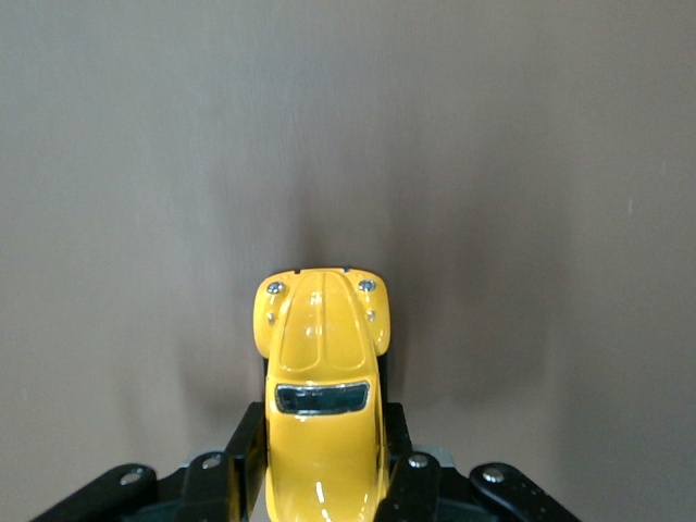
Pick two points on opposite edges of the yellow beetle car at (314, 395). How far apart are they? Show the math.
Real span ≈ 3.6 cm
Opposite edges: (265, 395), (381, 395)
Span in the image = 381 - 265 = 116 px
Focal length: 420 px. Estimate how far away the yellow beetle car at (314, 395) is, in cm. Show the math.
Depth = focal length · real span / span in the image = 420 · 3.6 / 116 = 13.0 cm
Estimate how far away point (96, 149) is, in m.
0.147
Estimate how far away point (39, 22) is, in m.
0.142
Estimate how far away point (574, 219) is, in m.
0.157
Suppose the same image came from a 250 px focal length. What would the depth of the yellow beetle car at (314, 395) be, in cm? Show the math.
Depth = focal length · real span / span in the image = 250 · 3.6 / 116 = 7.8 cm
